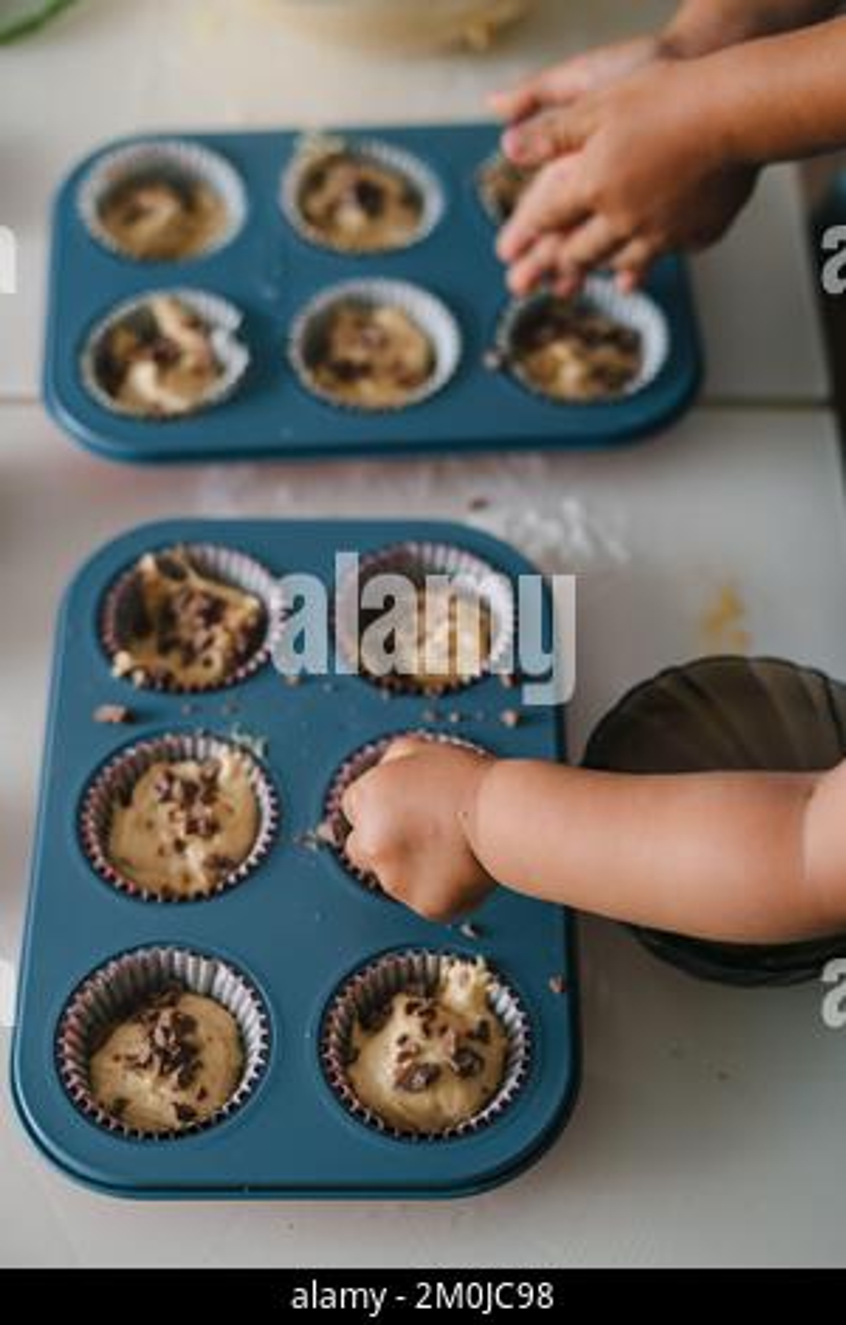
**how far away is the spot at x=500, y=624 from the camera in this shot**
986 mm

**Is it the case that the spot at x=455, y=88 is closer to the camera than the blue muffin tin seen at x=277, y=906?**
no

**Estimate the true distance between the white paper cupcake liner seen at x=379, y=996 and the blue muffin tin seen at x=277, y=906.**
46 mm

**What depth would a depth sensor at the camera report for the white paper cupcake liner seen at x=379, y=996?**
900 mm

**In terms of depth, which comes first from the camera: the spot at x=66, y=370 or the raw cupcake seen at x=432, y=1052?**
the raw cupcake seen at x=432, y=1052

**From this vantage point, how far off is the spot at x=176, y=1112?**
868 mm

**How far is the spot at x=455, y=88 located from the raw cupcake seen at x=432, y=1052?**
484 mm

